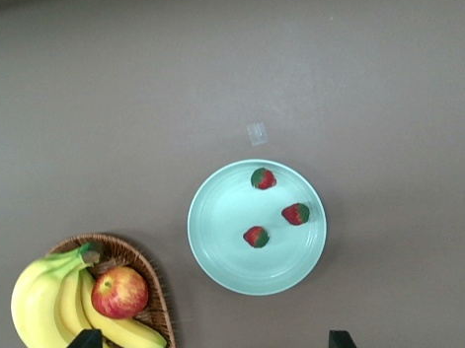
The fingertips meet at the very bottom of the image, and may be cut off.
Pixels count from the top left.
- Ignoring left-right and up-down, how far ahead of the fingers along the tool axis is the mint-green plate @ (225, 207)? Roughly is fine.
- 16 inches
